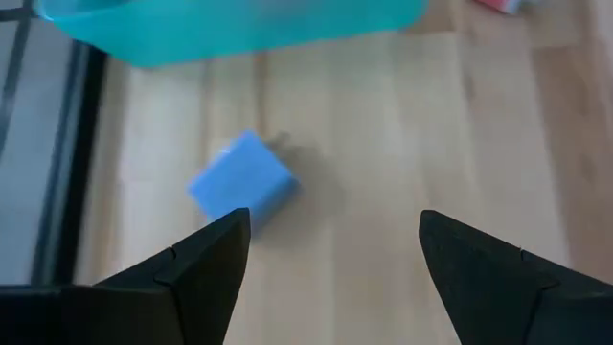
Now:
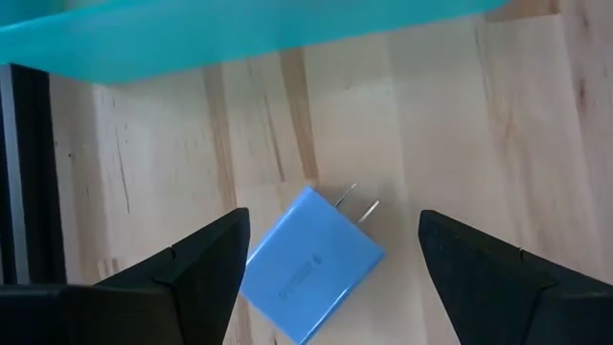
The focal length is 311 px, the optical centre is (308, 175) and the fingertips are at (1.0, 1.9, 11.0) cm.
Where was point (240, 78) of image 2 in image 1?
[226, 70]
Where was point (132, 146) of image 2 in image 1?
[149, 110]
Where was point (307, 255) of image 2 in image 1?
[241, 174]
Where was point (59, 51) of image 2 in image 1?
[117, 34]
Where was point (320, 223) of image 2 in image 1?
[254, 156]
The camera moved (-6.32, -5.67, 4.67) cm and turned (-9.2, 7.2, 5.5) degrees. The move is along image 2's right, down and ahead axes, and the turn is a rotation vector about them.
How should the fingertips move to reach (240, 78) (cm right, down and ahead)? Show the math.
Match in image 1: (226, 70)
Lens distortion: small
Without the rotation = (226, 70) rotated by (9.2, -7.2, -5.5) degrees = (161, 16)
Shift in x = 161 - 240 = -79 px
Pixels from centre = 161 - 308 = -147 px
Depth = (focal length * move right - pixels from centre * move ahead) / shift = (311 * (-6.32) - (-147) * 4.67) / (-79) = (-1965.52 - (-686.49)) / (-79) = -1279.03 / (-79) = 16.2 cm
Right of the camera = (x - centre x) * depth / focal length = (240 - 308) * 16.2 / 311 = -3.5 cm
Down from the camera = (y - centre y) * depth / focal length = (78 - 175) * 16.2 / 311 = -5.1 cm
From the fingertips = (right, down, depth) - fingertips = (-3.5, -5.1, 16.2) - (1.0, 1.9, 11.0) = (-4.5, -7.0, 5.2) cm
Between the fingers? no
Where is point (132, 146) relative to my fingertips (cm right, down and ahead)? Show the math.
Match in image 1: (149, 110)
Lens distortion: small
Without the rotation = (149, 110) rotated by (9.2, -7.2, -5.5) degrees = (78, 68)
Shift in y = 68 - 146 = -78 px
Pixels from centre = 68 - 175 = -107 px
Depth = (focal length * move down - pixels from centre * move ahead) / shift = (311 * (-5.67) - (-107) * 4.67) / (-78) = (-1763.37 - (-499.69)) / (-78) = -1263.68 / (-78) = 16.2 cm
Right of the camera = (x - centre x) * depth / focal length = (132 - 308) * 16.2 / 311 = -9.2 cm
Down from the camera = (y - centre y) * depth / focal length = (146 - 175) * 16.2 / 311 = -1.5 cm
From the fingertips = (right, down, depth) - fingertips = (-9.2, -1.5, 16.2) - (1.0, 1.9, 11.0) = (-10.2, -3.4, 5.2) cm
Between the fingers? no
